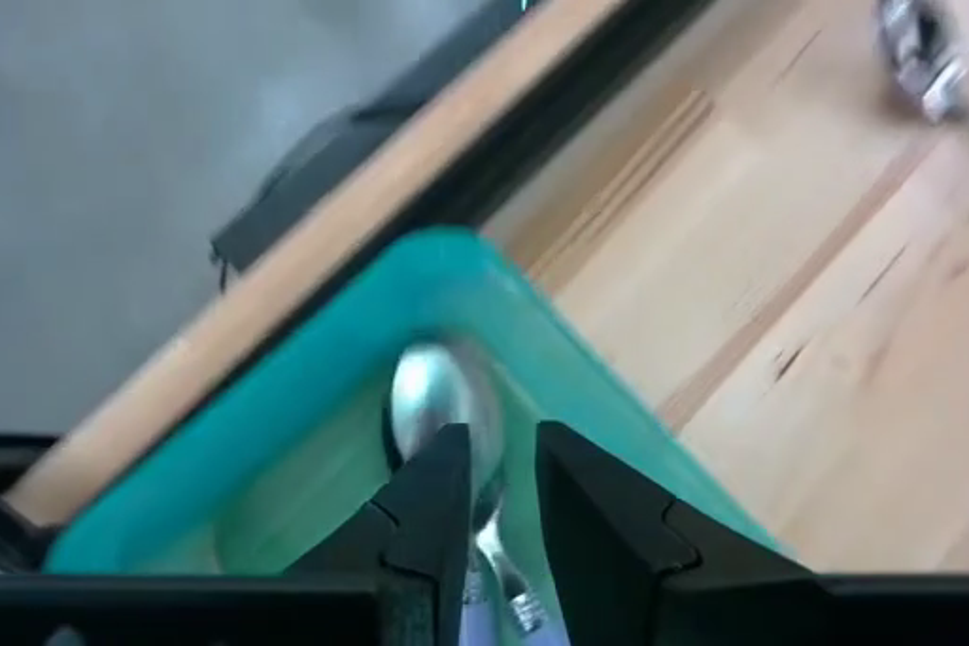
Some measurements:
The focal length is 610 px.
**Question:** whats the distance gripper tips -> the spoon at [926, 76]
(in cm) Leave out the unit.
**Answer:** 22.4

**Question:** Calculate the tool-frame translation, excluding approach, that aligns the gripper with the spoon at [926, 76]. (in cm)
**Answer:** right: 15.9; up: 7.2

